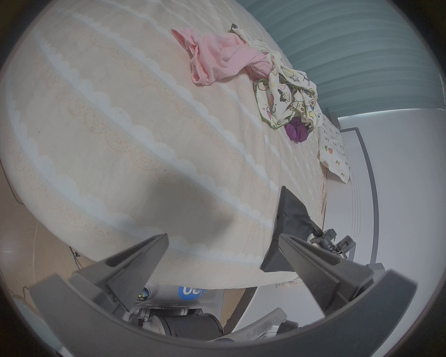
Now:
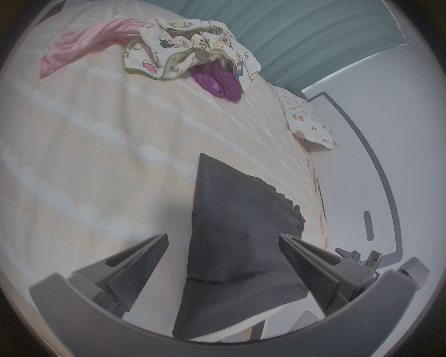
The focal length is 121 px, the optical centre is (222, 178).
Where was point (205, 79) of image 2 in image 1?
[291, 128]
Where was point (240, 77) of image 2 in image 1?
[310, 133]
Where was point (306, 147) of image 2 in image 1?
[326, 174]
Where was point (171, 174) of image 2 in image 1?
[276, 197]
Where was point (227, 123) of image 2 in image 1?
[293, 163]
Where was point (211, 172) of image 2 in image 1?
[290, 199]
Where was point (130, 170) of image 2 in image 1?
[267, 194]
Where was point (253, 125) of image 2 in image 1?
[302, 161]
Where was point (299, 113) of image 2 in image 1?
[330, 145]
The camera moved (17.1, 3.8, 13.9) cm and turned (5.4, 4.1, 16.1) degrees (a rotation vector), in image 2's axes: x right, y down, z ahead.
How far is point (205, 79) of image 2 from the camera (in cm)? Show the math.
In image 1: (291, 128)
Lens distortion: too large to triangulate
Estimated depth: about 20.3 cm
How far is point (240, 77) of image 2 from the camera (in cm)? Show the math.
In image 1: (310, 133)
Lens distortion: too large to triangulate
Estimated depth: about 21.5 cm
